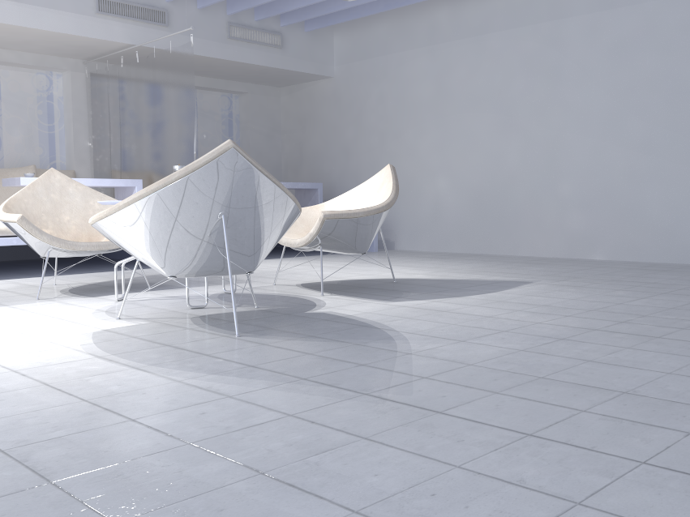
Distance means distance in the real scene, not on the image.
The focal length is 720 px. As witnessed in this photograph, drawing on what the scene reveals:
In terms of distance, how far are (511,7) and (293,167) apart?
3468mm

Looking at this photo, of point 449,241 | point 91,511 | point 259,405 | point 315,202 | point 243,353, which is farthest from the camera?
point 315,202

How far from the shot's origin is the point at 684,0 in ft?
18.3

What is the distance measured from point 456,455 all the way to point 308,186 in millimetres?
6671

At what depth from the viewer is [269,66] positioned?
7812 mm

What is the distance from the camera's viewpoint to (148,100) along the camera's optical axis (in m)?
6.57

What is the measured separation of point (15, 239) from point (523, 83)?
4.52m

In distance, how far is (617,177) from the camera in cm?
606

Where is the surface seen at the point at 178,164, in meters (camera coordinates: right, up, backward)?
(-1.42, 0.81, -6.21)

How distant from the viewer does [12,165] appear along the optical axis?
7.17m

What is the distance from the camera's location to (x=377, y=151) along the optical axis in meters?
8.04

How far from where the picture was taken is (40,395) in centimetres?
196

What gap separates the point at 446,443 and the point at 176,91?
5.27 metres

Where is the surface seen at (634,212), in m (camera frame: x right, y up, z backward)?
(2.43, 0.38, -5.97)

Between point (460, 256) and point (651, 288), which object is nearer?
point (651, 288)

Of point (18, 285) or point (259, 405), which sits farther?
point (18, 285)

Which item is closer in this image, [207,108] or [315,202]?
[315,202]

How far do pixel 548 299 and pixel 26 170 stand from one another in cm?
532

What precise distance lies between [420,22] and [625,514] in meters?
6.98

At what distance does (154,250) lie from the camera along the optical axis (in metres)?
2.91

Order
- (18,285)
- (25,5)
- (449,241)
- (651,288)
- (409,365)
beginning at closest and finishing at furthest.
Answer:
(409,365)
(651,288)
(18,285)
(25,5)
(449,241)

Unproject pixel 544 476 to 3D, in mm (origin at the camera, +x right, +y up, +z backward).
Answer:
(367, -402, -1315)

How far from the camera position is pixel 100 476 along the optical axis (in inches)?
53.7
